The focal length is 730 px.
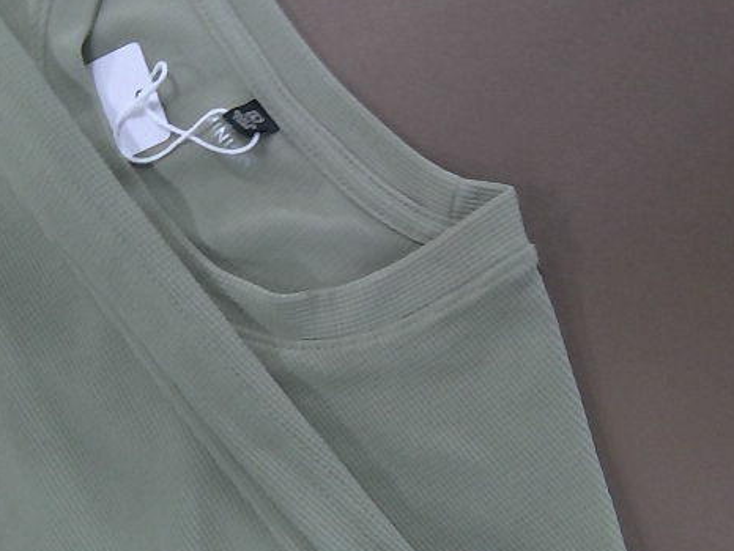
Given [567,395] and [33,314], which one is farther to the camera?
[33,314]

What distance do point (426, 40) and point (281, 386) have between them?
13.1 centimetres

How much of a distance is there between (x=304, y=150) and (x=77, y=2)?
3.88 inches

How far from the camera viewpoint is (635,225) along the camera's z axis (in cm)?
23.9

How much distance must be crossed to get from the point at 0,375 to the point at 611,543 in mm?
231

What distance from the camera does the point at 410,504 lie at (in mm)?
250

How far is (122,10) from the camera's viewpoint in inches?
10.43

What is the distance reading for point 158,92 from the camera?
0.27m

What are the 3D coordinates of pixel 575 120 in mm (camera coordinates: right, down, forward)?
(68, -51, 241)

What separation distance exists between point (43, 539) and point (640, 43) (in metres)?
0.28

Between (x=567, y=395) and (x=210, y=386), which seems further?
(x=210, y=386)

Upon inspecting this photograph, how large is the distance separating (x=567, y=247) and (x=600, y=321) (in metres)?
0.03

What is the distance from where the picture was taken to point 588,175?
0.24 metres

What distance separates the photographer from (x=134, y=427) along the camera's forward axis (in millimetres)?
269

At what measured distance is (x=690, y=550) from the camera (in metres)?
0.24

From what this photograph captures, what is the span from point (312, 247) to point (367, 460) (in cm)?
7.7

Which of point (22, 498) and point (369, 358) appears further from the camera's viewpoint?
point (22, 498)

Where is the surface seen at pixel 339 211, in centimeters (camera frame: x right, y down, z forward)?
(-1.0, -2.2, 25.4)

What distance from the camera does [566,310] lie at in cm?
24.3

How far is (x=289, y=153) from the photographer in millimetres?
258

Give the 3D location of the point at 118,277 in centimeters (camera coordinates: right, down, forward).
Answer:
(-9.2, 0.1, 26.8)
